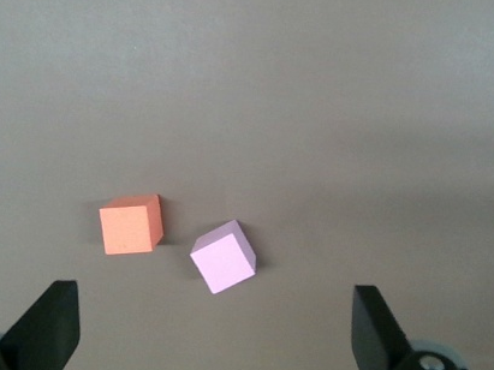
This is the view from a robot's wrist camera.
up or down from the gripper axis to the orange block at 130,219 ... down
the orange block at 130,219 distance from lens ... 58.1 centimeters
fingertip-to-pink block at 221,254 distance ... 42.3 centimeters
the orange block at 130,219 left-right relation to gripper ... left
